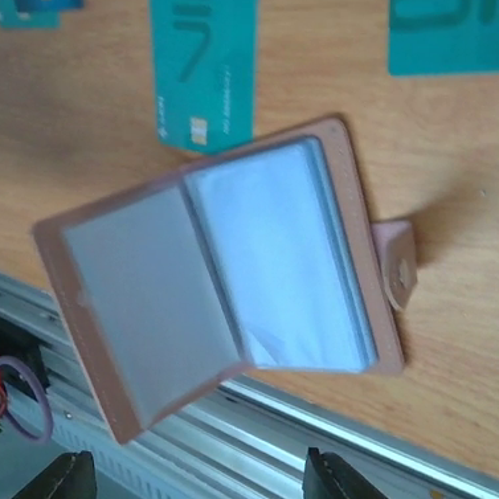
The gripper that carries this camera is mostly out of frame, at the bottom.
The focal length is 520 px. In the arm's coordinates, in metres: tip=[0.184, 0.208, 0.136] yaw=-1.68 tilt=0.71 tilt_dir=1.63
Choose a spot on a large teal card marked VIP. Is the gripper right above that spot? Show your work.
Large teal card marked VIP: at (452, 25)
Spot straight below the gripper: (445, 239)
Error right in the image ≈ -0.014 m
Error up in the image ≈ 0.065 m
Image right, in the arm's axes = (cos(yaw), sin(yaw)) = (cos(-1.68), sin(-1.68)) = (-0.109, -0.994)
Image up, in the arm's axes = (-sin(yaw), cos(yaw)) = (0.994, -0.109)
Move = error right × image right + error up × image up = -0.014 × (-0.109, -0.994) + 0.065 × (0.994, -0.109) = (0.066, 0.007) m
Target = tip + move = (0.184, 0.208) + (0.066, 0.007) = (0.250, 0.215) m
Length of the move = √(0.066² + 0.007²) = 0.066 m
Lined up (within 0.02 m)? 0.066 ≥ 0.02, so no
